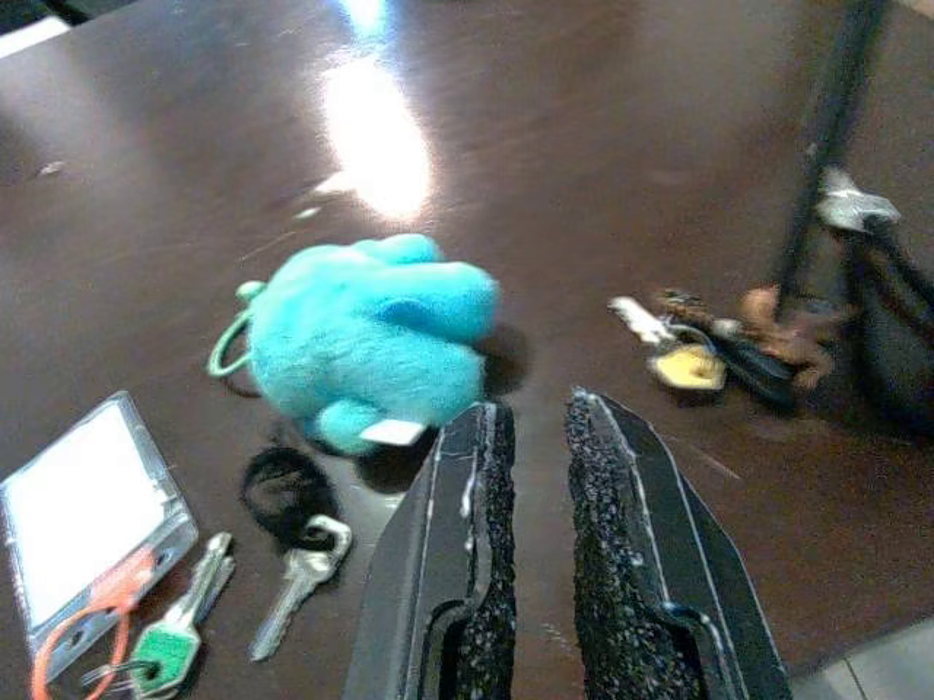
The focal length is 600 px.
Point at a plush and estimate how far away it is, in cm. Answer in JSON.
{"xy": [372, 340], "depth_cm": 19.7}
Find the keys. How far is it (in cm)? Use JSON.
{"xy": [705, 350], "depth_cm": 20.2}
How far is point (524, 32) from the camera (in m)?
0.382
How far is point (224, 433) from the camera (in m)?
0.232
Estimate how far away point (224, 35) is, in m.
0.487
